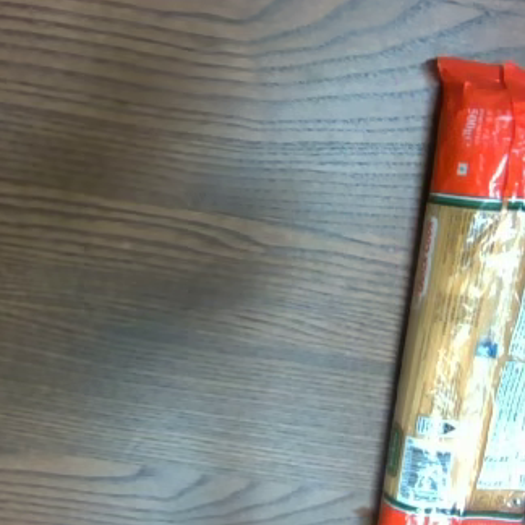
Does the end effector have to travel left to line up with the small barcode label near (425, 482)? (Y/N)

N

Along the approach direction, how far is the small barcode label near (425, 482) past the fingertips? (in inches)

6.0 inches

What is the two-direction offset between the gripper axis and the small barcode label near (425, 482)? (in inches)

4.1 inches right and 6.2 inches down

